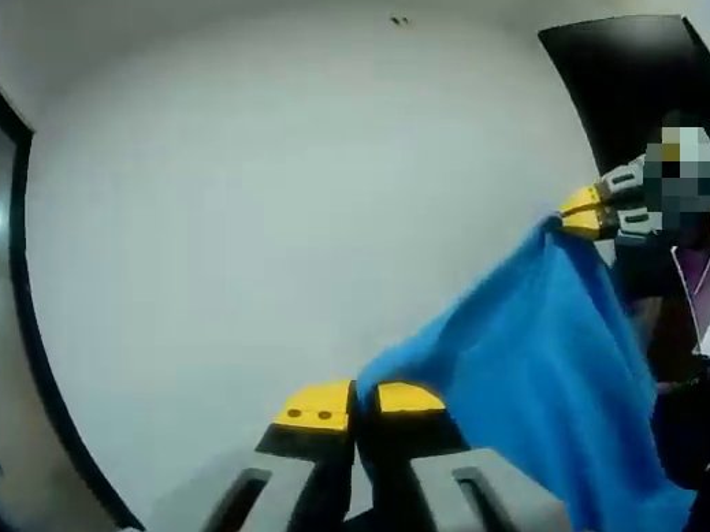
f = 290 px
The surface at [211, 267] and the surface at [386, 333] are 45.1 centimetres apart.
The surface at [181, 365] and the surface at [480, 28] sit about 219.3 centimetres from each other.
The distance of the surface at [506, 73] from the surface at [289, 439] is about 173.6 centimetres.
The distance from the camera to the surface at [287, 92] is 76.6 centimetres.
